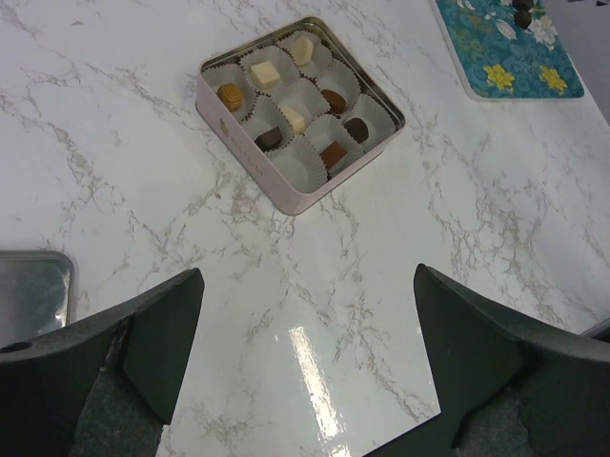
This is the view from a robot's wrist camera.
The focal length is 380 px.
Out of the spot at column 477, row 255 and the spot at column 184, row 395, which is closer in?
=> The spot at column 184, row 395.
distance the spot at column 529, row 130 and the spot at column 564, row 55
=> 8.9 in.
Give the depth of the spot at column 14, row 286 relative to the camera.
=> 12.5 in.
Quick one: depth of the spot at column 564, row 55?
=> 27.1 in.
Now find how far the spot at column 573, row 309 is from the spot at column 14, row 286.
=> 25.5 in.
